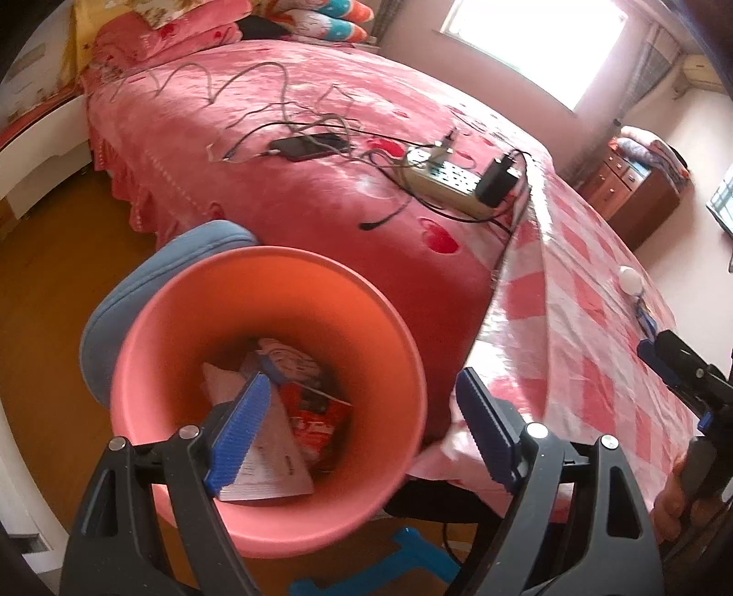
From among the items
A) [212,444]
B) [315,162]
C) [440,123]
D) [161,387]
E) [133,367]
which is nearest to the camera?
[212,444]

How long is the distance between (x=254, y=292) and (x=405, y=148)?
0.42 meters

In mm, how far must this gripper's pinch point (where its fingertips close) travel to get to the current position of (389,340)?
93

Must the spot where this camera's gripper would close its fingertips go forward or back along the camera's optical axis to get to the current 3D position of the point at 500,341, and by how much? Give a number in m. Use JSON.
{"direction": "forward", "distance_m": 0.051}

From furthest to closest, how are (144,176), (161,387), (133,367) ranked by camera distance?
(144,176) > (161,387) > (133,367)

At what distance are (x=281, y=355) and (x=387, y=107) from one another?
663 millimetres

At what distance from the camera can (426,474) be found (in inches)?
5.12

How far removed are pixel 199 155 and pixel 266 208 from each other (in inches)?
6.89

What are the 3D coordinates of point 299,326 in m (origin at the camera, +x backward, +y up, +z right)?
(-0.277, -0.027, -0.063)

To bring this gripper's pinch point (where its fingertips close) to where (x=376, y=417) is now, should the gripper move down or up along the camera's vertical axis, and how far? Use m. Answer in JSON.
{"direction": "down", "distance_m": 0.071}

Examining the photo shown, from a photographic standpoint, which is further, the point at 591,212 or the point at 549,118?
the point at 549,118

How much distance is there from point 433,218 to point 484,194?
0.12 metres

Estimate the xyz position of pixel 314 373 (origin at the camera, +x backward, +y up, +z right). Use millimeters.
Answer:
(-300, -81, -53)

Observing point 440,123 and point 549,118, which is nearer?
point 440,123

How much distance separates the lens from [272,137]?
1.204ft

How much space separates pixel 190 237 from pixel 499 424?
28.5cm

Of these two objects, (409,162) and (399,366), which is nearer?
(399,366)

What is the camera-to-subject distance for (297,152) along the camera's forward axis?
35.8cm

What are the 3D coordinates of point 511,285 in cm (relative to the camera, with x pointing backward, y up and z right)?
(-22.9, 1.2, 13.4)

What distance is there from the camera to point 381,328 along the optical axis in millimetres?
226

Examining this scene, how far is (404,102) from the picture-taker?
2.224ft

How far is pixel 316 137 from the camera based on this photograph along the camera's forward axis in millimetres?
404

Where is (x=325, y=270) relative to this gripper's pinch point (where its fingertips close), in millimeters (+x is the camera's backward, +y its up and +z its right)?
(-93, 58, -29)

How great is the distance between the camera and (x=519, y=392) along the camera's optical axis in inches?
5.68

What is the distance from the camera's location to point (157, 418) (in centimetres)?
14.7

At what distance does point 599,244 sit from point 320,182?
443mm

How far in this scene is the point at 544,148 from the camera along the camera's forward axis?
3.861ft
